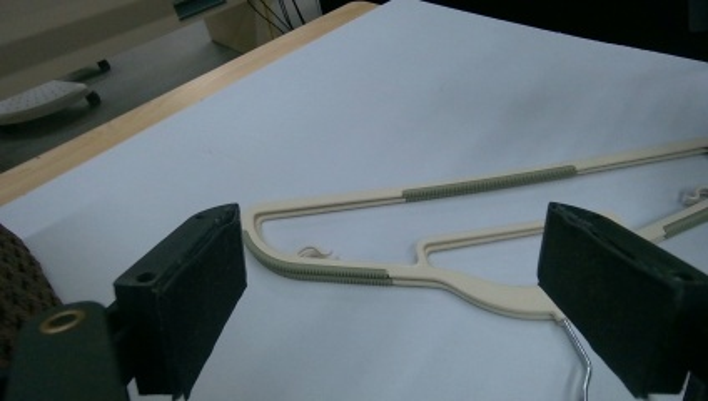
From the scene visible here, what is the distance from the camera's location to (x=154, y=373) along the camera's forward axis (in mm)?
65

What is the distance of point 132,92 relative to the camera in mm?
1655

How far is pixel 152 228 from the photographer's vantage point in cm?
30.5

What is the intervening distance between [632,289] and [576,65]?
0.454 metres

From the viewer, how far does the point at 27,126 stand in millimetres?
1519

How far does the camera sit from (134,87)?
168.5 cm

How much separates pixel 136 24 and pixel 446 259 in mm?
1433

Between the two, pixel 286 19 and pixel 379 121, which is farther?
pixel 286 19

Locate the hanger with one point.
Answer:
(491, 179)

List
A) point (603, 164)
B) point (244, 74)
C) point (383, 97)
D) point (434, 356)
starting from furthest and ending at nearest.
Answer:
1. point (244, 74)
2. point (383, 97)
3. point (603, 164)
4. point (434, 356)

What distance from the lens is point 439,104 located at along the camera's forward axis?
1.304 feet

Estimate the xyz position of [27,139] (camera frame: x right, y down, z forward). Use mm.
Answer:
(-1327, -246, 1460)

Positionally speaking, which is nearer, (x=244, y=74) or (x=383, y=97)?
(x=383, y=97)

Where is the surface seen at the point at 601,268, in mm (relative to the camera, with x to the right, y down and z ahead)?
(52, 14, 75)

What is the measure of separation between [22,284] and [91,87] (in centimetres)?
190.4

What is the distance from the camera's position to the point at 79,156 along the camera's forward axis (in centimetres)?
41.2

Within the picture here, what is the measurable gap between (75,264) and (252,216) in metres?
0.143

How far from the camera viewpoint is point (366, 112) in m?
0.396
